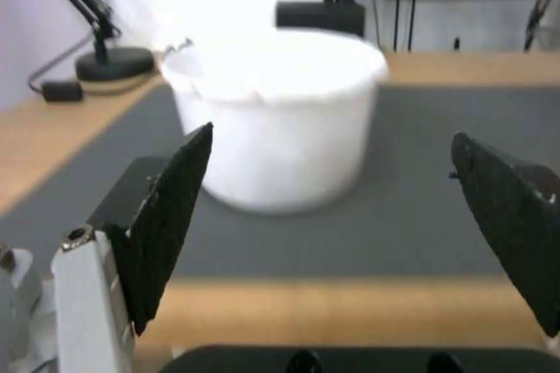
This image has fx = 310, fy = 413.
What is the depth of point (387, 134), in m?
0.434
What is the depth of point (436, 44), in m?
3.123
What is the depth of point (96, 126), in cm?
45.0
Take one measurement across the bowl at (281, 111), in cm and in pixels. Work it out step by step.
True span ≈ 21.9 cm
Edges: (268, 32), (299, 211)
Apparent span = √((299 − 268)² + (211 − 32)²) = 182 px
